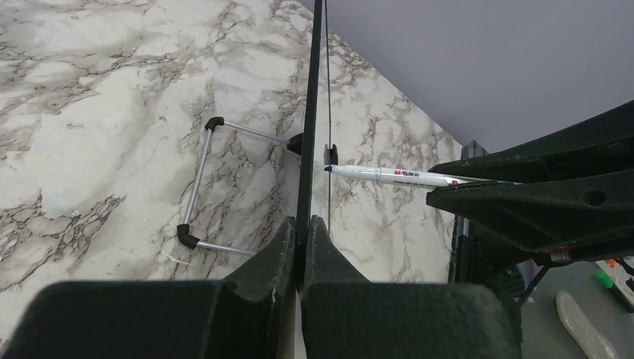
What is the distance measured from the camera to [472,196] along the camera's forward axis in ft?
0.606

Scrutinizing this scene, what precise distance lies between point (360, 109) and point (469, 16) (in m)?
0.282

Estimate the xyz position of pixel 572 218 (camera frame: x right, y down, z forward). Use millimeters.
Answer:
(139, 20, 177)

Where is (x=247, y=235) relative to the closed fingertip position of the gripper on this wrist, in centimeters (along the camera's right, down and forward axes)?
(-6.7, 3.4, 17.9)

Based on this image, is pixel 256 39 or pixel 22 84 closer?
pixel 22 84

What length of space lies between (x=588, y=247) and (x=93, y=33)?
48.7 cm

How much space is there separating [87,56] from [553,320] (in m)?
0.761

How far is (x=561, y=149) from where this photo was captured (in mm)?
173

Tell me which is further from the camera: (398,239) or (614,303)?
(614,303)

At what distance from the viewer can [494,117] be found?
70.1 cm

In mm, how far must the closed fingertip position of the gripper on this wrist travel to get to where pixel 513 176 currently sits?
128

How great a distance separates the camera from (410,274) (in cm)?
42.7

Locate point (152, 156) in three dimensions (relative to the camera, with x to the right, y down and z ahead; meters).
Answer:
(-0.166, -0.026, 0.318)

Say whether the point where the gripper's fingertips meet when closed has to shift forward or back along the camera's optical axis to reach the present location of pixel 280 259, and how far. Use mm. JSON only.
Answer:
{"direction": "back", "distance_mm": 57}

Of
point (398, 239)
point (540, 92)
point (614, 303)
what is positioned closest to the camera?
point (398, 239)

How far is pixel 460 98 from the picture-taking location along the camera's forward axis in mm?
701

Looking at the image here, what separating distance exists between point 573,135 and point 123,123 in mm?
364

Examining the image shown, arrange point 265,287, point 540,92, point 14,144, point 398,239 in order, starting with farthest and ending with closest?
1. point 540,92
2. point 398,239
3. point 14,144
4. point 265,287

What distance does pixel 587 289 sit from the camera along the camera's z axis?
0.661 m

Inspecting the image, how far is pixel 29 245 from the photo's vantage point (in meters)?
0.232

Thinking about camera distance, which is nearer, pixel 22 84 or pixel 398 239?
pixel 22 84

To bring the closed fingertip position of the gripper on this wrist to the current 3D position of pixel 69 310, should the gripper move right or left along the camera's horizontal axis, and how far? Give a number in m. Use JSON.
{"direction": "left", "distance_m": 0.018}

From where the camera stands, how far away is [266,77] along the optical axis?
0.478 meters

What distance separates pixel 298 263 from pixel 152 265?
0.227 metres

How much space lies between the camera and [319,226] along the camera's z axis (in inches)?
5.02

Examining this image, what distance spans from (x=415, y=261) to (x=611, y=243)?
0.914 ft

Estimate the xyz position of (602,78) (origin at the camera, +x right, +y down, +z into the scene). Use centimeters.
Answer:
(51.8, -19.3, 58.9)
